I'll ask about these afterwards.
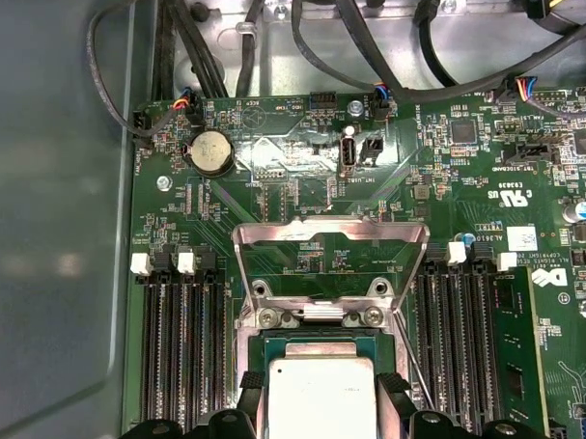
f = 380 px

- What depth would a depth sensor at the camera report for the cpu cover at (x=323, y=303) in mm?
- 168 millimeters
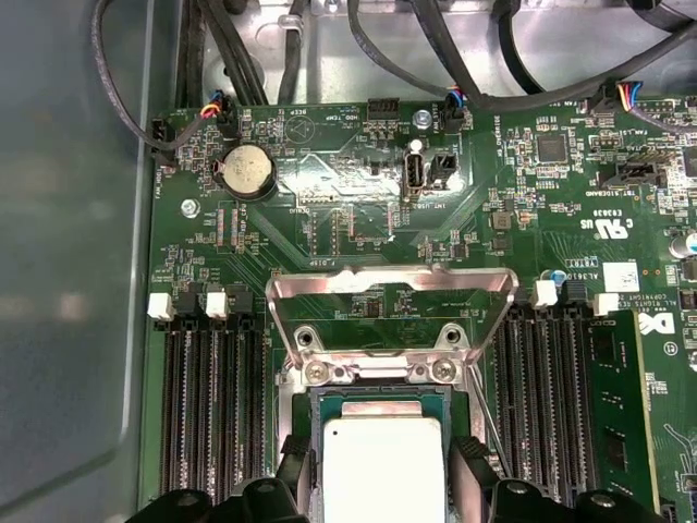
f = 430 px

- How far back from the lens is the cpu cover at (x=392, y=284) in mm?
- 167 millimeters
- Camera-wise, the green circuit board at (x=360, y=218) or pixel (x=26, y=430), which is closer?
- pixel (x=26, y=430)
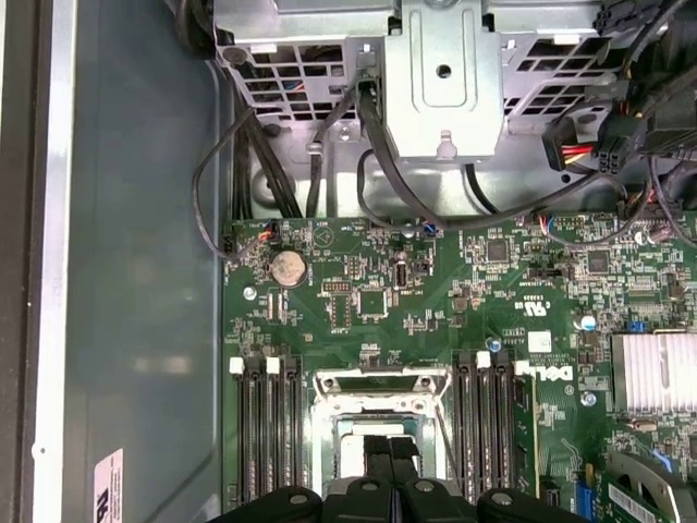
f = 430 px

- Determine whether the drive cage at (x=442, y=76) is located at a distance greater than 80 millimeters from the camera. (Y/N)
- Y
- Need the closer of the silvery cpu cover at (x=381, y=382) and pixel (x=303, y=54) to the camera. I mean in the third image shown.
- pixel (x=303, y=54)
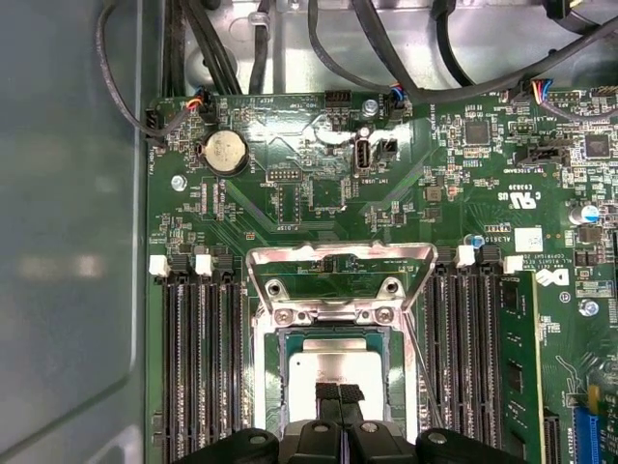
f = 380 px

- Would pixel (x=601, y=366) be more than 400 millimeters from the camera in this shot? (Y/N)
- N
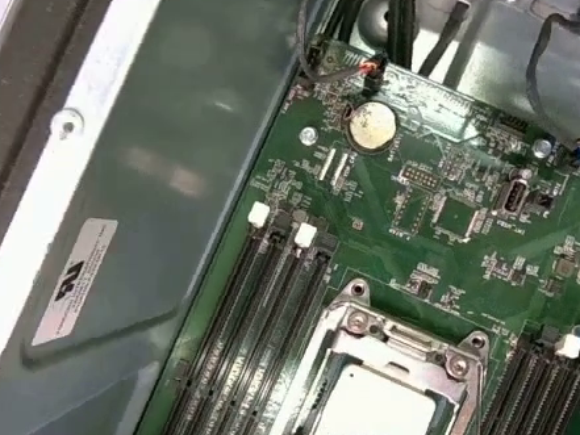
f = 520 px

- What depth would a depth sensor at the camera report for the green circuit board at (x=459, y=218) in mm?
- 220 millimeters
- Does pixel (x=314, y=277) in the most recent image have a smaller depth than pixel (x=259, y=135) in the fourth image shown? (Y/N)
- N
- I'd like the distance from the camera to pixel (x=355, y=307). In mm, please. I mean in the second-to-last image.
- 176 millimeters
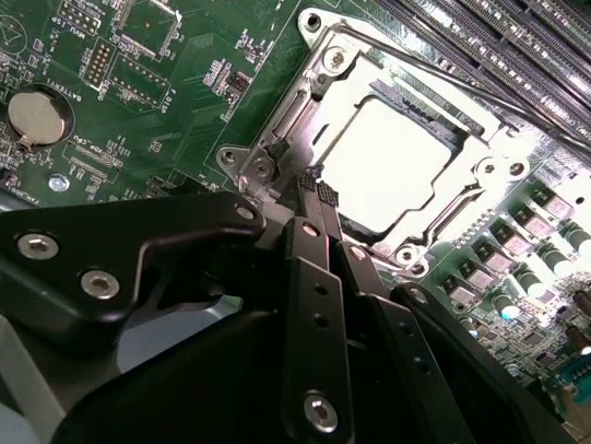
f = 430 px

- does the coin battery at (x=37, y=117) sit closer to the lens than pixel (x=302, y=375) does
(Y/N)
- N
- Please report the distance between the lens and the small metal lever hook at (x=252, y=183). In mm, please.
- 165 millimeters
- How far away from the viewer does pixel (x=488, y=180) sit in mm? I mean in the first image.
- 181 millimeters
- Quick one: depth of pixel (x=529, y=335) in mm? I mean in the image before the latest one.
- 211 millimeters
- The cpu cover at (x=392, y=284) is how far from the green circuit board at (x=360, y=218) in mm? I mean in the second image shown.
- 29 millimeters
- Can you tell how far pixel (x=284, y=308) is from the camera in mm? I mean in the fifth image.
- 220 millimeters
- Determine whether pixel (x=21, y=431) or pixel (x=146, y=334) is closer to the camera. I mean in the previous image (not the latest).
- pixel (x=21, y=431)
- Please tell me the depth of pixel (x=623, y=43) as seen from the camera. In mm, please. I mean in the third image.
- 187 millimeters
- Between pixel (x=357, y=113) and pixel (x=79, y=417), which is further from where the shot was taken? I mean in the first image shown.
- pixel (x=357, y=113)
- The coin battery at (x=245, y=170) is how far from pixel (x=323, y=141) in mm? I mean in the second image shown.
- 34 millimeters
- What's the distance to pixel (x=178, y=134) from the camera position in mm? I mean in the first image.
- 191 millimeters
